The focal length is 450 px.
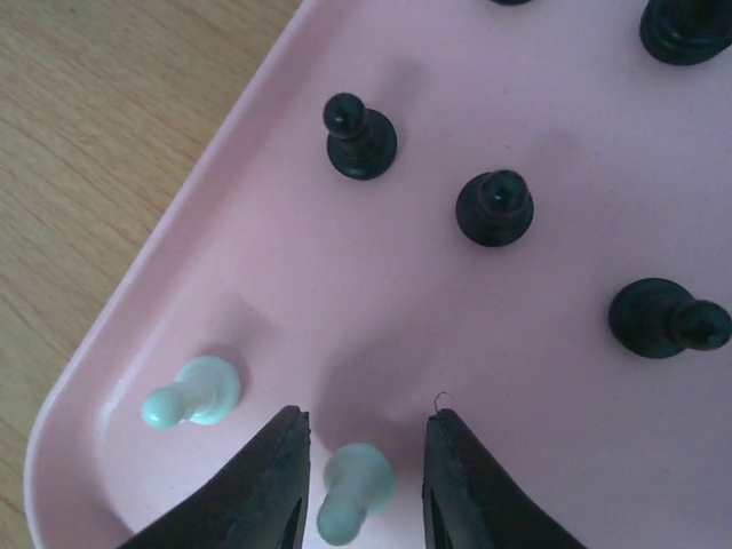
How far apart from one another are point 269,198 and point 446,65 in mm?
50

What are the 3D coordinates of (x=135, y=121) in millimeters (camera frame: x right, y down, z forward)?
(-61, -40, 117)

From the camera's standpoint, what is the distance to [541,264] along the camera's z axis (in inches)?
3.72

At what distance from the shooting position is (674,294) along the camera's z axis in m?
0.08

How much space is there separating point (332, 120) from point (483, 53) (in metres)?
0.04

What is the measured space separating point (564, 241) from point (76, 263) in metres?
0.12

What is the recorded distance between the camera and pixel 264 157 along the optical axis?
0.11 m

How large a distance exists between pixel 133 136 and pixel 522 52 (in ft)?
0.32

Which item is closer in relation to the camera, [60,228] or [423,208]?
[423,208]

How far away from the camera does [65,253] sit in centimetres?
12.0

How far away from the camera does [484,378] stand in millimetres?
96

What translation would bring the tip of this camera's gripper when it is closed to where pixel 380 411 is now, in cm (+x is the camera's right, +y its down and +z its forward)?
(0.2, -0.3, 0.5)

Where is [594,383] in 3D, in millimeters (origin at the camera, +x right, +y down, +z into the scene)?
(47, 23, 92)

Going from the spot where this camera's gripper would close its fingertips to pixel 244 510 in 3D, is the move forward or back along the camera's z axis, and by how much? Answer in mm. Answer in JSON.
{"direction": "back", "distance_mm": 40}

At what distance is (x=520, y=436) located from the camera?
0.09 m

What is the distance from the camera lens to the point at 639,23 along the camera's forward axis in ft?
0.30

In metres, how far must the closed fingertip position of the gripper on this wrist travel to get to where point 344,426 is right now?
0.009

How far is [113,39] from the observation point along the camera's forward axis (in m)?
0.12

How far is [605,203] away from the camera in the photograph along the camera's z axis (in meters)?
0.09

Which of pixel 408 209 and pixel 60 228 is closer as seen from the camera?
pixel 408 209

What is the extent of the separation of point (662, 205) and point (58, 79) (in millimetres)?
153

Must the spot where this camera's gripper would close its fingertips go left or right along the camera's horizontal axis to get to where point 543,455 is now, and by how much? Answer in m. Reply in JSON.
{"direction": "right", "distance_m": 0.036}

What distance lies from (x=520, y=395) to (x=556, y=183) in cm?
4.5

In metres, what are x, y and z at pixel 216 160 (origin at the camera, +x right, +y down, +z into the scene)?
(-0.033, -0.025, 0.099)
